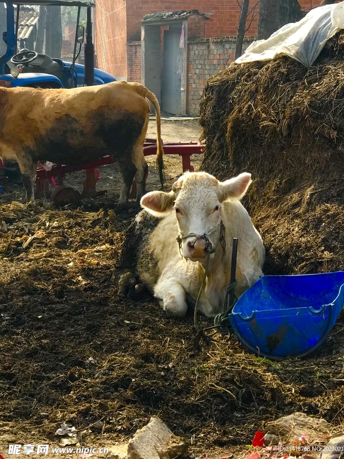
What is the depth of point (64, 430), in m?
2.928
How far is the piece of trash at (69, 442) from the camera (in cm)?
284.2
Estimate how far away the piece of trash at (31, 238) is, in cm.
634.0
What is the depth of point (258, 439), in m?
2.746
